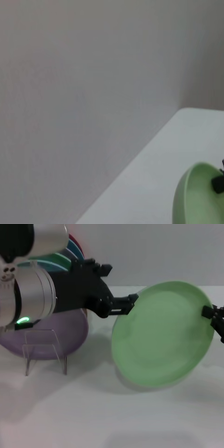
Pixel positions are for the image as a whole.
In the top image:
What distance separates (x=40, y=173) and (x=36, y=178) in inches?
0.45

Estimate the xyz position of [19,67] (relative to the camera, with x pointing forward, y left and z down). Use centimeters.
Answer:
(42.4, 13.9, -6.7)

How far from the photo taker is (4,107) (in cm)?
41.5

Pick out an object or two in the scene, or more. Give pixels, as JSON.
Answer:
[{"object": "plate", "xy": [201, 201]}]

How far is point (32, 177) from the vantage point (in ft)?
1.545

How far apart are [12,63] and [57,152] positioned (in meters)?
0.176

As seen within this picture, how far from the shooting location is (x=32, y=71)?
1.455ft

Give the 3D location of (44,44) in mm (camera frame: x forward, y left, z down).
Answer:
(455, 108, -109)

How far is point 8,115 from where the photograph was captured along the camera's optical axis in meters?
0.422

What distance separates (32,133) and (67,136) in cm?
7.9

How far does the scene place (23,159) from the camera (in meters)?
0.453

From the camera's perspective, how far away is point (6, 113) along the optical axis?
16.46 inches

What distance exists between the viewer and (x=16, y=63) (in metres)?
0.420

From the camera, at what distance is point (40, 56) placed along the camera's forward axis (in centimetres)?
45.1
